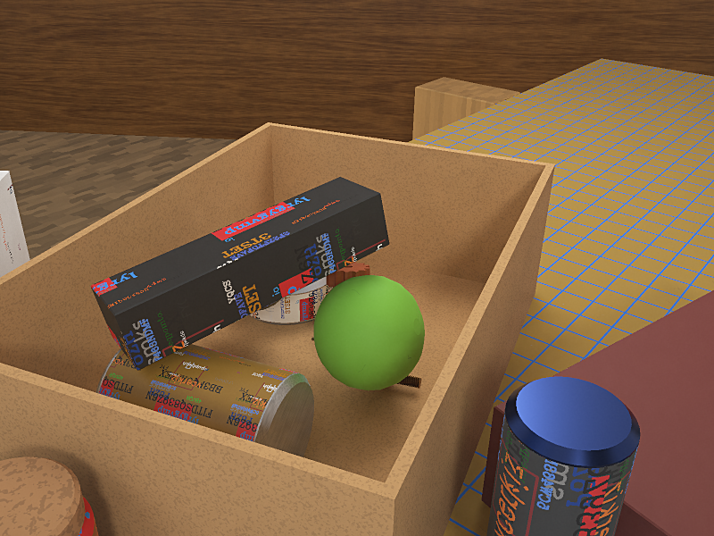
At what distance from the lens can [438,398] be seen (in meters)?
0.316

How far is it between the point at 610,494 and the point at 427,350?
27.5 cm

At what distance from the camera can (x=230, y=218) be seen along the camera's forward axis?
61.7 cm

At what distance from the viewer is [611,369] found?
41.6 centimetres

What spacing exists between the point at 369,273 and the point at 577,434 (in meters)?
0.254

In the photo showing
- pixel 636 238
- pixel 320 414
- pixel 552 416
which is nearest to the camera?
pixel 552 416

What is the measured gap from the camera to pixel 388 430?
469 millimetres

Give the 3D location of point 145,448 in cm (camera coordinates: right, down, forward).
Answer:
(-9.1, 7.8, 31.0)

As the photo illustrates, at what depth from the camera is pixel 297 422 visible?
1.360 ft

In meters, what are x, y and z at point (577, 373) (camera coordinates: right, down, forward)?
(0.127, 0.061, 0.412)

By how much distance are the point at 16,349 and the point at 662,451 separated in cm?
35.9

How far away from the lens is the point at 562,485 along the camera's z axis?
0.274m

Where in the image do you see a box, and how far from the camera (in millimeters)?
[239,269], 411 millimeters

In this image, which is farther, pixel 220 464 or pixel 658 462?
pixel 658 462

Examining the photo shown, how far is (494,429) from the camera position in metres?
0.391

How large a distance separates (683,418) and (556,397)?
0.414 feet

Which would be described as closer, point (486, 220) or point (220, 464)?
point (220, 464)

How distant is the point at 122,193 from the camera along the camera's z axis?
2641 millimetres
